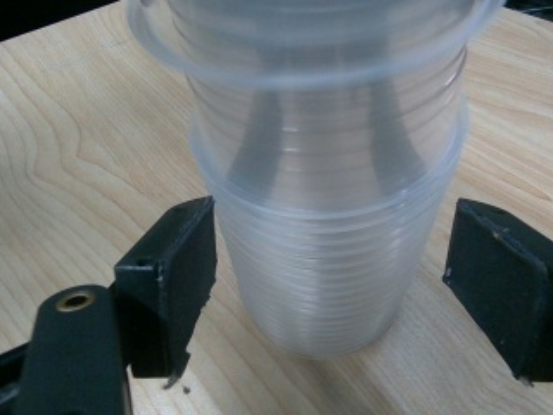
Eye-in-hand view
estimated depth of point (x=488, y=90) (m)	0.248
point (x=550, y=284) z distance from camera (m)	0.065
distance from camera to point (x=396, y=353) (m)	0.146
